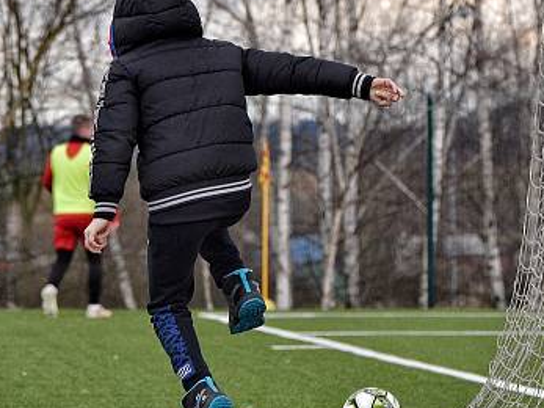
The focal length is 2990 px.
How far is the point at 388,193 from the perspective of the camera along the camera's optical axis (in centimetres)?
4806

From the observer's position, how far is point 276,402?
14860mm

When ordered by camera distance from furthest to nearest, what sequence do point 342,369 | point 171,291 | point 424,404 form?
point 342,369, point 424,404, point 171,291

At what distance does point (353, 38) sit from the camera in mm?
43245

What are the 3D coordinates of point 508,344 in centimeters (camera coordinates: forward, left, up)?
(1203, -95, -56)

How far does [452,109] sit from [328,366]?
2799cm

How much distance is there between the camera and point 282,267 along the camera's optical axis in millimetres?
41952

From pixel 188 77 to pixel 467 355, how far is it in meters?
10.3

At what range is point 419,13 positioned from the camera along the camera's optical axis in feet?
147

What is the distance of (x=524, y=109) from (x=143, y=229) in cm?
692

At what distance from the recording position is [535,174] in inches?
475

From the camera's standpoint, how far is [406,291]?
49.5 meters

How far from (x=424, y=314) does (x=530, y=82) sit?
55.9ft

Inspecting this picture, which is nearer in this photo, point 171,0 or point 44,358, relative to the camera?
point 171,0

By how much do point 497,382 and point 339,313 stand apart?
18709 millimetres

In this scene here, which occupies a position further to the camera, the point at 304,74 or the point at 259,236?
the point at 259,236

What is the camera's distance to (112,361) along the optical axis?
19.0m

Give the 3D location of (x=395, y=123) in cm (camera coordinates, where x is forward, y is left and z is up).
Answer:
(4637, -192, 125)

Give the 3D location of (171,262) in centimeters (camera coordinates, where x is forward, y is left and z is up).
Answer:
(1015, 34, -20)

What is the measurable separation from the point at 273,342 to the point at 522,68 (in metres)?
25.1

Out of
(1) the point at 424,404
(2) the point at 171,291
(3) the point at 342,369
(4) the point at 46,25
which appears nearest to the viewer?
(2) the point at 171,291

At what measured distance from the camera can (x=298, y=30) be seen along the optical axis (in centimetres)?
4300

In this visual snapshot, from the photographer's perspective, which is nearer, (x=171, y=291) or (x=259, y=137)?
(x=171, y=291)
